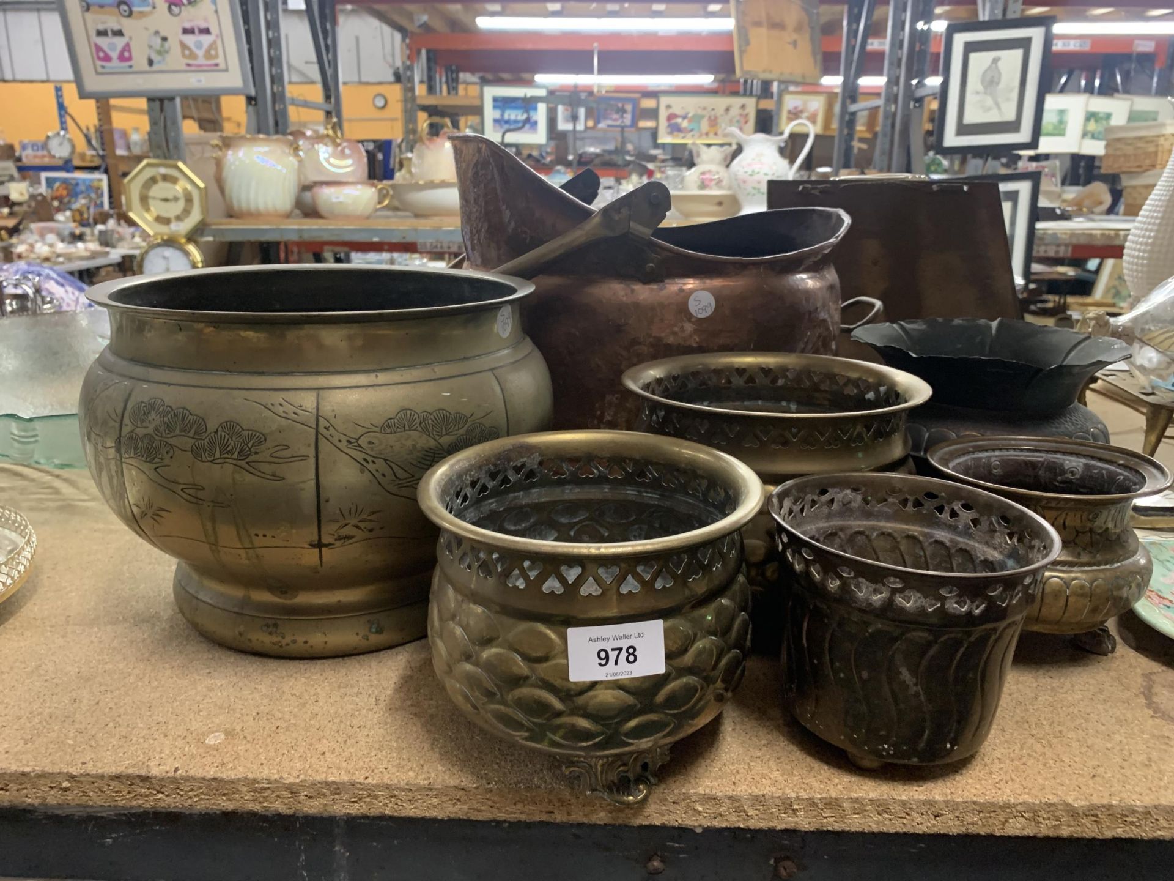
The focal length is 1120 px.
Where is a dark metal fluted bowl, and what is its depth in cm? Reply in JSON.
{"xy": [903, 610], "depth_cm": 47.3}
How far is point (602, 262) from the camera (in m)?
0.706
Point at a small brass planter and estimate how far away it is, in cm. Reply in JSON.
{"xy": [581, 576], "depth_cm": 45.6}
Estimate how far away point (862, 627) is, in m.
0.485
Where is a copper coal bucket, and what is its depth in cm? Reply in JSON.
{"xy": [649, 283], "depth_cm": 70.0}
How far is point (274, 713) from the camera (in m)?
0.554
